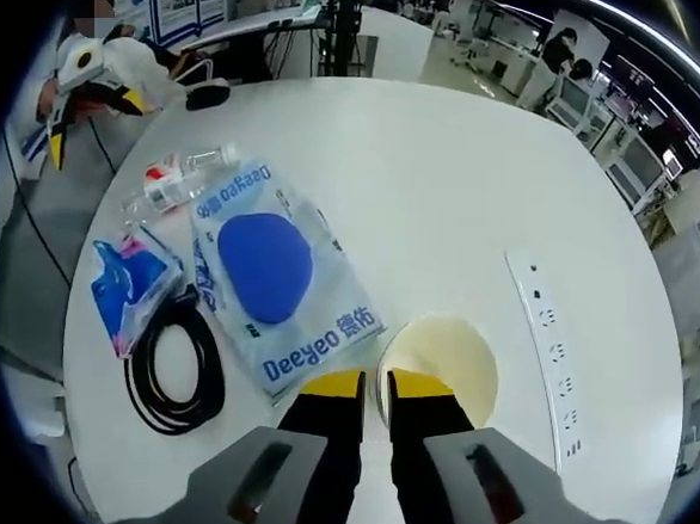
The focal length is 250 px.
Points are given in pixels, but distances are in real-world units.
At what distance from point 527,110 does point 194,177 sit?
3.680 metres

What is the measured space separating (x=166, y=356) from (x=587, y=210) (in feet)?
2.129

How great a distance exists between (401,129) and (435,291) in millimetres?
262

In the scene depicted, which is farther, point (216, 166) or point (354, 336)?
point (216, 166)

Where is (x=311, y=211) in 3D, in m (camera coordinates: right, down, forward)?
(-0.036, -0.046, 0.231)

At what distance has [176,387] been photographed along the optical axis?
15.8cm

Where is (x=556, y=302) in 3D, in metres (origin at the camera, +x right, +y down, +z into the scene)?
(0.236, 0.049, 0.218)

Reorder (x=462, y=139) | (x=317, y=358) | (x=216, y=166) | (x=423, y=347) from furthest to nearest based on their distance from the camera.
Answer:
(x=462, y=139) > (x=216, y=166) > (x=317, y=358) > (x=423, y=347)

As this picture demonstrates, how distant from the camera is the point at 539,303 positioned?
217 mm

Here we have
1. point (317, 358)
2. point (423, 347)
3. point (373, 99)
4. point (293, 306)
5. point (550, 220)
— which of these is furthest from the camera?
point (373, 99)

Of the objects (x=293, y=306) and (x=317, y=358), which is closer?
(x=317, y=358)

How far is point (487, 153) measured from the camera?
339 millimetres

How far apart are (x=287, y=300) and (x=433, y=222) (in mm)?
168

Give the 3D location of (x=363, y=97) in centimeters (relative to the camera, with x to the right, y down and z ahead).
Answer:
(1.9, -30.1, 39.2)

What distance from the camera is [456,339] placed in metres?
0.119

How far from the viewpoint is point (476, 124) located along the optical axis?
387mm

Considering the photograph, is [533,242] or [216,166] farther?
[533,242]

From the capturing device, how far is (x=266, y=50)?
1084 mm

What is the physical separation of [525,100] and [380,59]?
2.261 m

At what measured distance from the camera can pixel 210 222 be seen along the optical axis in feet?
0.745

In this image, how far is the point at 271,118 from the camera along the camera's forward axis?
33.9 cm

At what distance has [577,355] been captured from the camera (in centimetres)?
18.6

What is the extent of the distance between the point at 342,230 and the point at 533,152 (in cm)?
43.6
